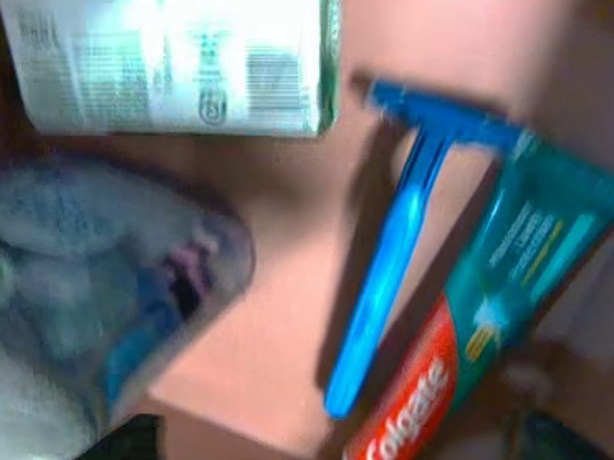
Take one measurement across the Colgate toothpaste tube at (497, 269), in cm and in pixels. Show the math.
Real size ≈ 12.1 cm
Edge pixels: (344, 456), (585, 164)
Apparent size = sqrt((585 - 344)^2 + (456 - 164)^2) = 379 px
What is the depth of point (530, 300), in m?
0.153
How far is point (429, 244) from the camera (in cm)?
16.7
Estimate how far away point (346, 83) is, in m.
0.154
